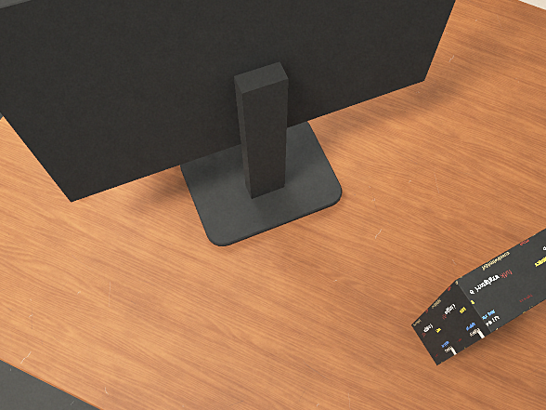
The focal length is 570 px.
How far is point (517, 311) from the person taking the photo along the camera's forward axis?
58.1 centimetres

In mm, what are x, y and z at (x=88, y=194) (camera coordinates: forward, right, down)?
(731, -232, -13)

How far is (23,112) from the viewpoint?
560mm

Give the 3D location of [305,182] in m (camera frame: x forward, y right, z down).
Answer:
(0.878, 0.052, -0.035)

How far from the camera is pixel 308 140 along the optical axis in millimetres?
909

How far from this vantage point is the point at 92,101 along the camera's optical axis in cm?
58.3

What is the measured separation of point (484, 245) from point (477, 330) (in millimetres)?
273

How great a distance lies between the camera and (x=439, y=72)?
3.210ft

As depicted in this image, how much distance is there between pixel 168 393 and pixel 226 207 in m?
0.275

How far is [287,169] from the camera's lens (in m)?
0.887

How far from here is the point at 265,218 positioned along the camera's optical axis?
2.799 feet

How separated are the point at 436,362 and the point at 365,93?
38.3cm

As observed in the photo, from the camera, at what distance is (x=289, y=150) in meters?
0.902

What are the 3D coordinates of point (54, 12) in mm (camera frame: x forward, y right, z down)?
(473, -177, -156)

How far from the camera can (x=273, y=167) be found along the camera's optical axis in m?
0.804

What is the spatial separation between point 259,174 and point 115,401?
0.359m
